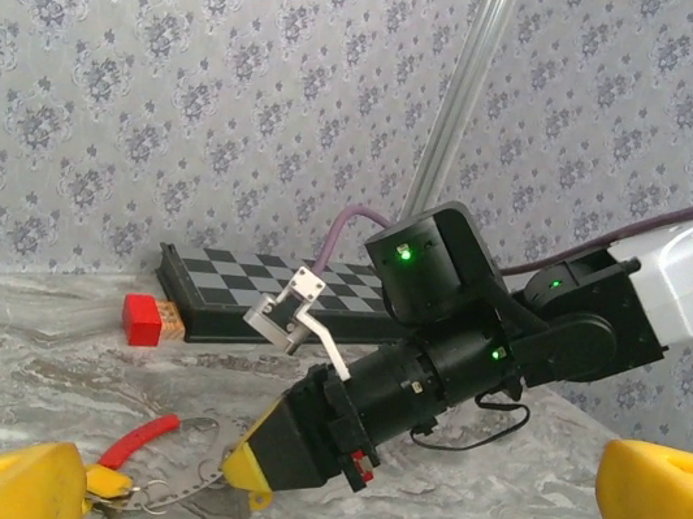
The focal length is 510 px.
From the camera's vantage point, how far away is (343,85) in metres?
0.799

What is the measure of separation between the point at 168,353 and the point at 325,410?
0.268 metres

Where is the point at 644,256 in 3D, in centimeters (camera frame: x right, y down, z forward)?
(16.1, -0.1, 27.9)

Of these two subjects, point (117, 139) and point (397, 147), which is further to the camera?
point (397, 147)

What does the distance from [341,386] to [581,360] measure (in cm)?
13.6

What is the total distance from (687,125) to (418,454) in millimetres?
587

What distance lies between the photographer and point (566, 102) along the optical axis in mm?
832

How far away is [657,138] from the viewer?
741 millimetres

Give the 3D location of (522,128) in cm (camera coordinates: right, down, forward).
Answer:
(29.8, -22.3, 88.5)

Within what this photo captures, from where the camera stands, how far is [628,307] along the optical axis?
281mm

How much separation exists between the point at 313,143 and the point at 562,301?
1.913ft

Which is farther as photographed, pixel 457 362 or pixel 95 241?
pixel 95 241

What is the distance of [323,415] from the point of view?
12.56 inches

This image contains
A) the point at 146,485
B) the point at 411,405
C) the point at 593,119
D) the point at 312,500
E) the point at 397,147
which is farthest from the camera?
the point at 397,147

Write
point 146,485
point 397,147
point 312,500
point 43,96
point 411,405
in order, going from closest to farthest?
point 411,405 → point 146,485 → point 312,500 → point 43,96 → point 397,147

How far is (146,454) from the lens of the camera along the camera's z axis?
389mm

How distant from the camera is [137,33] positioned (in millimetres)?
580

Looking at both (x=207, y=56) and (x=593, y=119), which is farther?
(x=593, y=119)

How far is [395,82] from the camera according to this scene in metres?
0.864

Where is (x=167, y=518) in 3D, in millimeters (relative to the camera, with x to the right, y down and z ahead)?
(-125, 180, 342)

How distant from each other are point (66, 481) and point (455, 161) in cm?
95.4

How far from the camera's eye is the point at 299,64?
73.4cm

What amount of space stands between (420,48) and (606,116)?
31.2 centimetres
